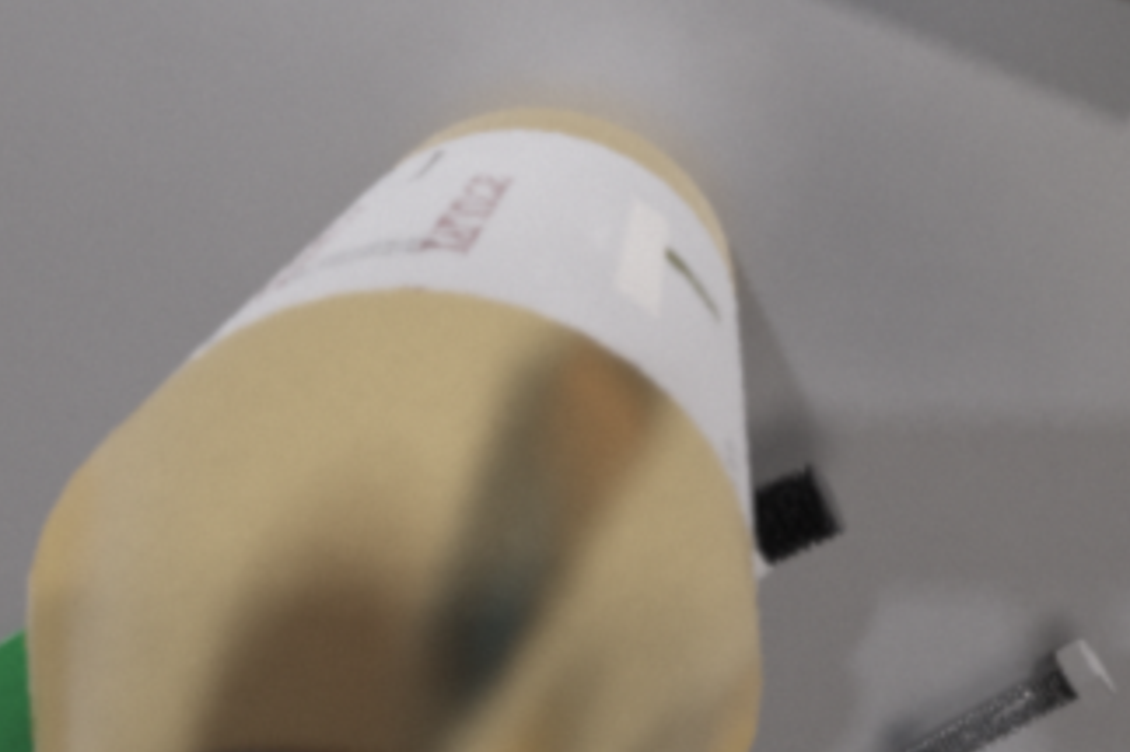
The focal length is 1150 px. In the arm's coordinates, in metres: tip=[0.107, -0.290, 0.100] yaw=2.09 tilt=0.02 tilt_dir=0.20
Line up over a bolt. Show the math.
Bolt: at (1005, 718)
Where the gripper would land: (799, 520)
Gap right in the picture ≈ 0.033 m
Gap up in the picture ≈ -0.034 m
Picture right, in the arm's axes = (cos(yaw), sin(yaw)) = (cos(2.09), sin(2.09)) = (-0.496, 0.868)
Picture up, in the arm's axes = (-sin(yaw), cos(yaw)) = (-0.868, -0.496)
Move = gap right × picture right + gap up × picture up = 0.033 × (-0.496, 0.868) + (-0.034) × (-0.868, -0.496) = (0.013, 0.046) m
Goal = tip + move = (0.107, -0.290) + (0.013, 0.046) = (0.120, -0.244) m
Distance to move = √(0.013² + 0.046²) = 0.048 m
Lined up already (within 0.02 m)? 0.048 ≥ 0.02, so no
